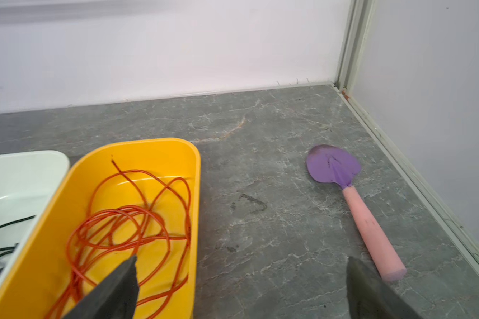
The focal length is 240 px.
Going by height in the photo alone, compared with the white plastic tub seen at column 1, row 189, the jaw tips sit lower.
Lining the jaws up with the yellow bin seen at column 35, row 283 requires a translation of 19.0 cm left and 12.9 cm down.
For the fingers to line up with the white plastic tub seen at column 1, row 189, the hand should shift 34.0 cm left.
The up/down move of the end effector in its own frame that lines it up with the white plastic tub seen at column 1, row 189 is 13.2 cm down.
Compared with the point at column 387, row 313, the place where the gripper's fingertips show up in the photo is higher.
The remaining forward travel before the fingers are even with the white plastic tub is 21.7 cm.
